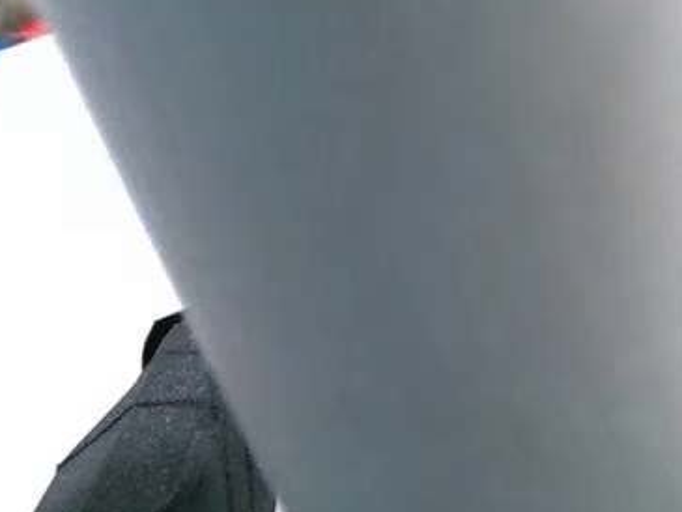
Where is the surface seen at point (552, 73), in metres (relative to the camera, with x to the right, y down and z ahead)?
(0.013, -0.011, 0.043)

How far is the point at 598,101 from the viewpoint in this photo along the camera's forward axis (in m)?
0.04

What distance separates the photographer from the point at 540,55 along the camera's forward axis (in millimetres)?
43

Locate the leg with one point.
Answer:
[440,202]

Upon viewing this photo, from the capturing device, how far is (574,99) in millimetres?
44

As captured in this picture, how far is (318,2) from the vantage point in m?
0.04

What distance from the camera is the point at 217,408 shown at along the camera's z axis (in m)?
0.07

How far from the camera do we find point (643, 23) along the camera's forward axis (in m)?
0.04

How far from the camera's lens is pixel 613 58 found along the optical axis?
44mm

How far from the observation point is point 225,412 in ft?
0.23

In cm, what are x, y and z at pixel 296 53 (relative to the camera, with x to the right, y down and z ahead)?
(-0.3, -1.2, 4.4)
